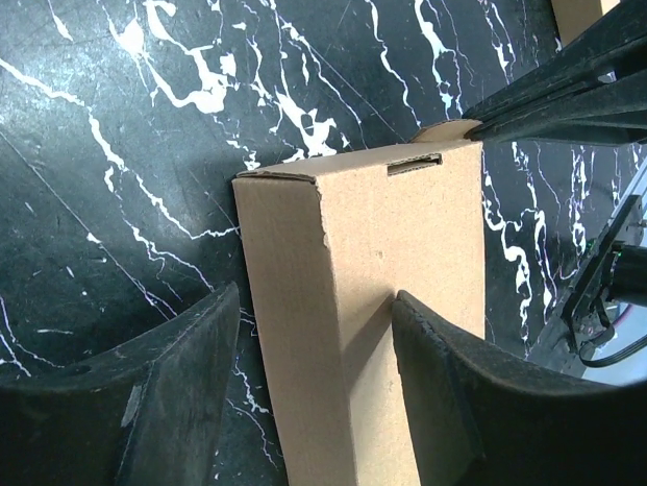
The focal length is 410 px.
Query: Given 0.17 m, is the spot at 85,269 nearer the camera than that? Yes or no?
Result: yes
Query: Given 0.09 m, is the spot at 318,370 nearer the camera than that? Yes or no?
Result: no
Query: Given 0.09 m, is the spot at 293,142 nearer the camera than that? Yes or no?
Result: no
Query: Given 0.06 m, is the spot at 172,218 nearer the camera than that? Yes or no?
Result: no
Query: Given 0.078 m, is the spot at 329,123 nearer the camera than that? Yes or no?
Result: no
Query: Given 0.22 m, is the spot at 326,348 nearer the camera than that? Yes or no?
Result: yes
